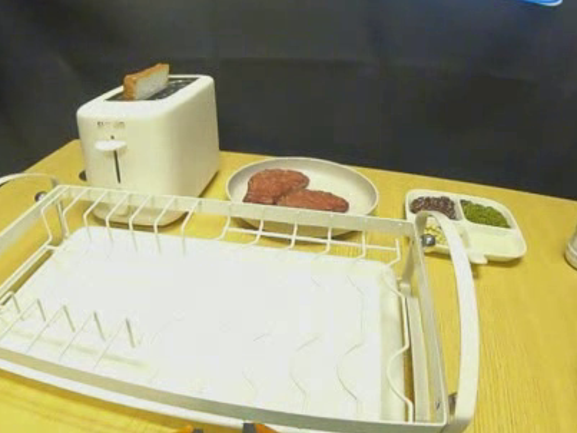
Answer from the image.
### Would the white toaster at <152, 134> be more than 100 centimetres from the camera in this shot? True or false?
false

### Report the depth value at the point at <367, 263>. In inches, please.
about 19.4 inches

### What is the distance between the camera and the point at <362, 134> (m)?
about 0.844 metres

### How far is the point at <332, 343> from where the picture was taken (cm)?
about 38.5 centimetres

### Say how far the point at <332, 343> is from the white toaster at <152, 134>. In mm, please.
about 304 millimetres

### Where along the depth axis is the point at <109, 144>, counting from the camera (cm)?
about 47.5 centimetres

